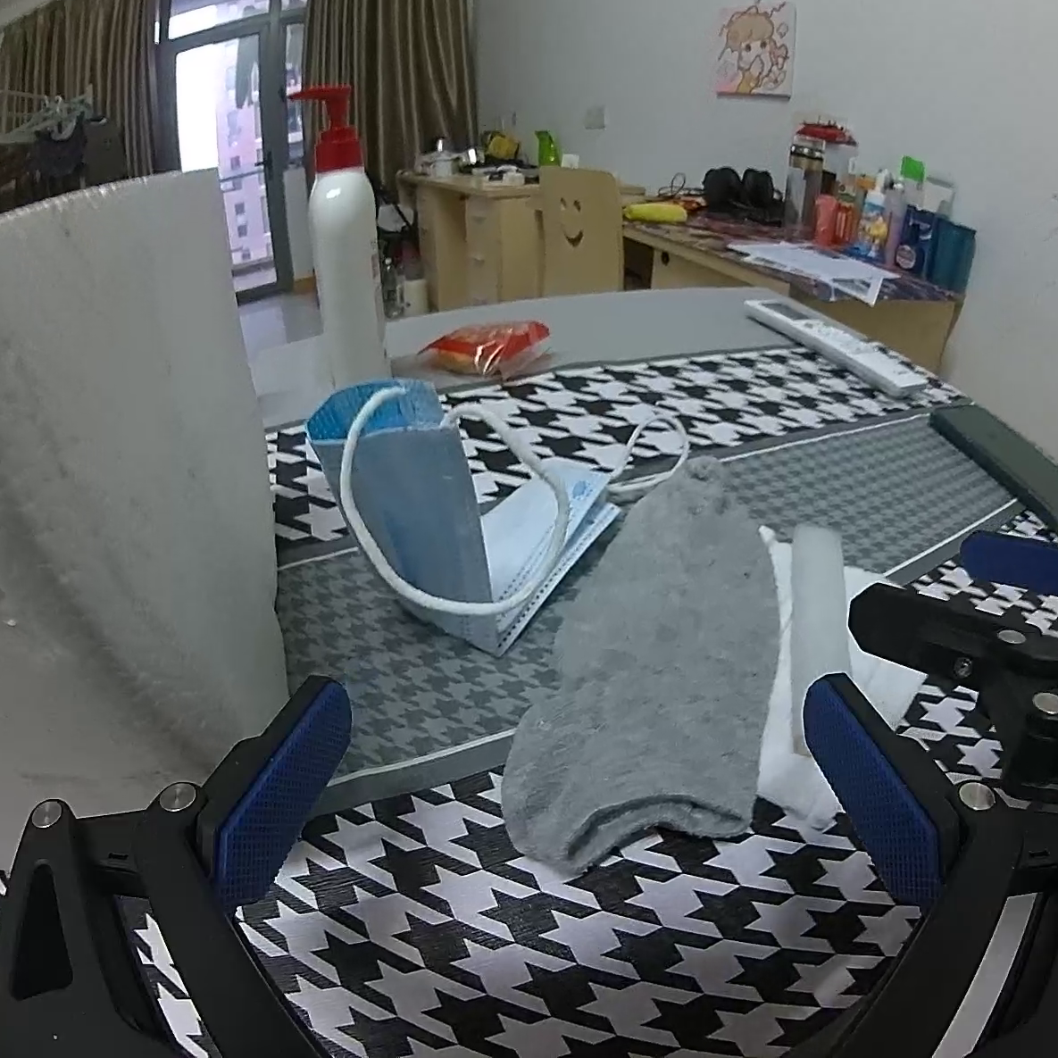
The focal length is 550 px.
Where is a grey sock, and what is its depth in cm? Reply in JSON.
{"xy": [668, 640], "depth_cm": 18.2}
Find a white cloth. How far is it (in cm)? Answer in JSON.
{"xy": [792, 781], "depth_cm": 14.5}
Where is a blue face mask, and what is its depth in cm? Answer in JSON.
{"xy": [470, 572], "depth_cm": 16.3}
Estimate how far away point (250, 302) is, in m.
3.078
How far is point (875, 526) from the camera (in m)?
0.248
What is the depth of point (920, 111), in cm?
75.7
